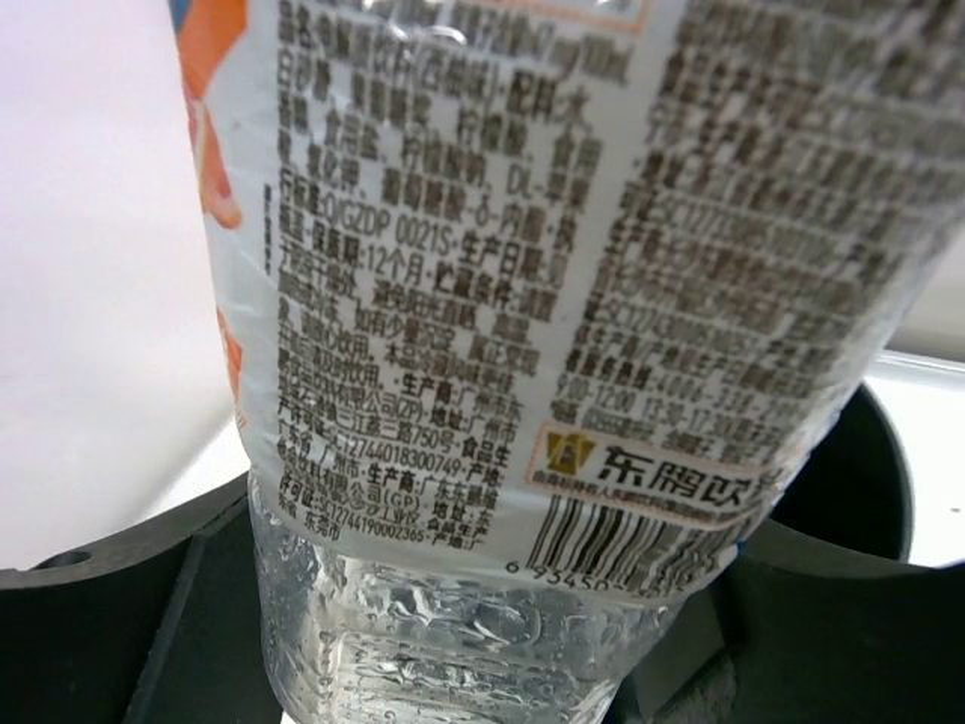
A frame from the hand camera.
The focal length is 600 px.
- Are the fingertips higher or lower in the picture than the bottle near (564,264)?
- lower
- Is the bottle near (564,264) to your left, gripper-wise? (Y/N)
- N
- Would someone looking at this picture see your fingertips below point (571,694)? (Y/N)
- N
